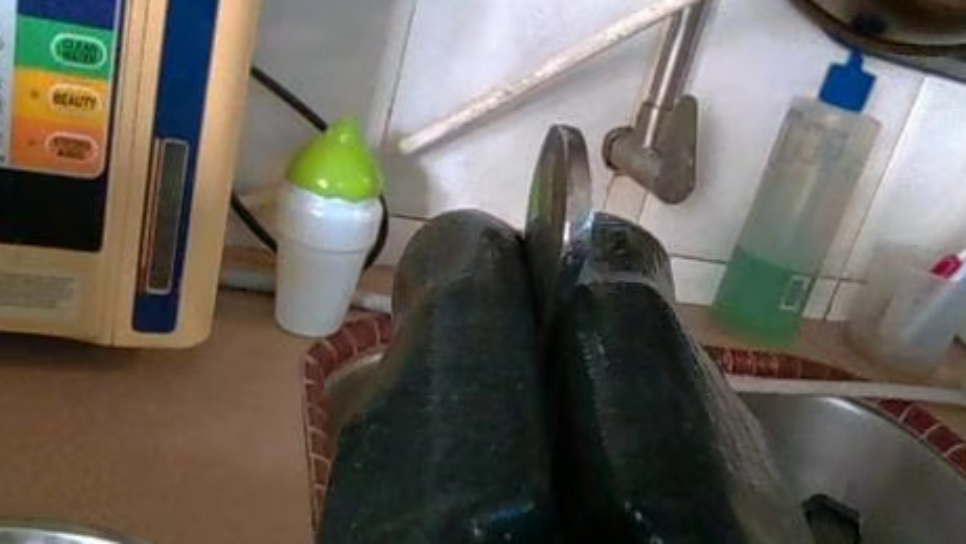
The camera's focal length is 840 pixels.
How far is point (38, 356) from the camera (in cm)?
37.1
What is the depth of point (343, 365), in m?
0.448
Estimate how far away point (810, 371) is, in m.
0.589
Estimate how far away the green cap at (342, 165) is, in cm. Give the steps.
Actual span ≈ 4.0 cm
Endpoints: (302, 187), (371, 151)
Apparent span = √((371 − 302)² + (187 − 151)²) = 78 px
Distance = focal length × actual span / apparent span = 840 × 4.0 / 78 = 43.1 cm
